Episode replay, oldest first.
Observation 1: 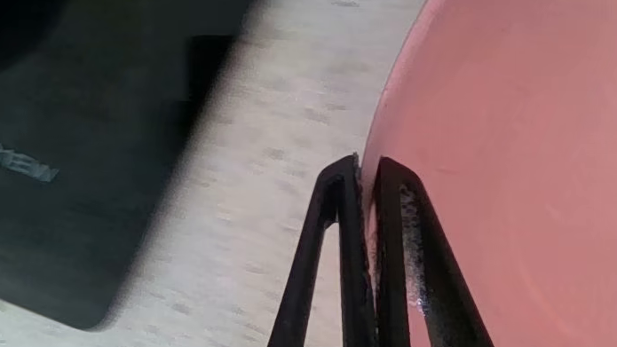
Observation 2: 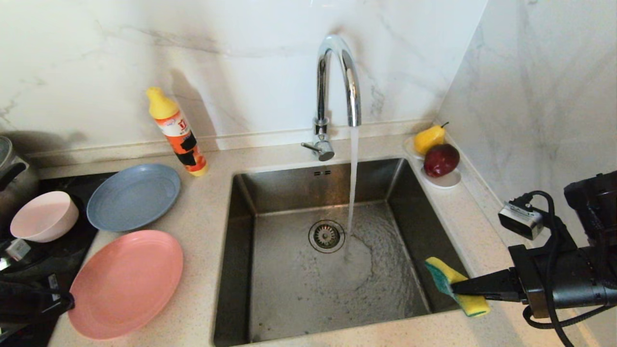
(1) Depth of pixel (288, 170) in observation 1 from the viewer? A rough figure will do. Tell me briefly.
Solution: From the lens, pixel (288, 170) in observation 1 is about 16cm away.
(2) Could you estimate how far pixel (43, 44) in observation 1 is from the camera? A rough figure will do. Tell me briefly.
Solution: From the lens, pixel (43, 44) in observation 1 is about 15cm away.
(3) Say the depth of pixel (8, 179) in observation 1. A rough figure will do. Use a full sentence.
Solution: The camera's distance to pixel (8, 179) in observation 1 comes out to 16cm.
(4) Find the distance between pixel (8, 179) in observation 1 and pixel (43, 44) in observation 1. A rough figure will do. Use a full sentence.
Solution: Going straight from pixel (8, 179) in observation 1 to pixel (43, 44) in observation 1 covers 4cm.
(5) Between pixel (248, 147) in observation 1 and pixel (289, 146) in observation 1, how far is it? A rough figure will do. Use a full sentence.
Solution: The direct distance between pixel (289, 146) in observation 1 and pixel (248, 147) in observation 1 works out to 1cm.
